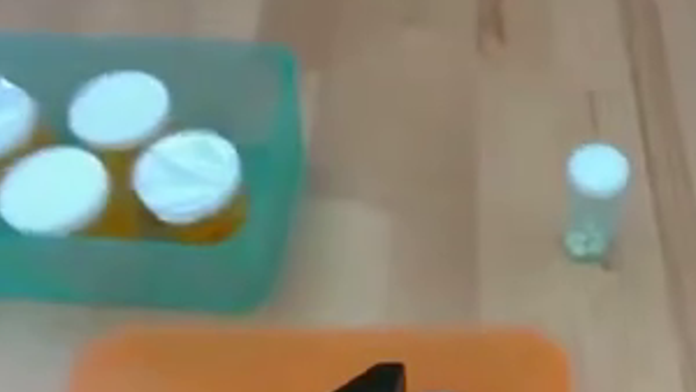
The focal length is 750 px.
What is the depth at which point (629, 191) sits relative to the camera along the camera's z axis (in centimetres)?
39.7

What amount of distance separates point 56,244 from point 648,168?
0.298m

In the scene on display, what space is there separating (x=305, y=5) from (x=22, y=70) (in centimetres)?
18.6

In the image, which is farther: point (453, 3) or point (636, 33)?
point (453, 3)

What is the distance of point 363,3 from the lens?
52.4 cm

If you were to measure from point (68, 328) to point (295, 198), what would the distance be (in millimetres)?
128

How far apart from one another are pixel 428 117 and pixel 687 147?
0.152 m

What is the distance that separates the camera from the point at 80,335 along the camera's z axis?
38.7 centimetres

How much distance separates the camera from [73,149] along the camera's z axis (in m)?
0.367

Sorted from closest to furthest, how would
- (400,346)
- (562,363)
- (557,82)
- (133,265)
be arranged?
1. (562,363)
2. (400,346)
3. (133,265)
4. (557,82)

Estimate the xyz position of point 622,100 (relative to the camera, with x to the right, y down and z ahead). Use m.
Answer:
(0.166, -0.058, 0.441)

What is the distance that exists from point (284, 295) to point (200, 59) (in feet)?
0.419

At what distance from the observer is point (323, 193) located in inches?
16.65

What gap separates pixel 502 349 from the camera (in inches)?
11.11

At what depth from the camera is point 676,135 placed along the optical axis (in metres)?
0.418

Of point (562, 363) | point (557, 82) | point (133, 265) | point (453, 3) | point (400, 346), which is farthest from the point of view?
point (453, 3)

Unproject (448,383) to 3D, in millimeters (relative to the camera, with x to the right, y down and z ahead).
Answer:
(42, 79, 308)

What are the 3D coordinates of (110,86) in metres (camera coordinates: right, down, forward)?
(-0.110, -0.050, 0.390)

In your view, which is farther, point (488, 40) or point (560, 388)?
point (488, 40)

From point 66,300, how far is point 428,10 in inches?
11.18

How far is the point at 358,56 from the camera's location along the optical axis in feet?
1.609

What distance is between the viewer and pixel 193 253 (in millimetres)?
329

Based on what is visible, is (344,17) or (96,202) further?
(344,17)
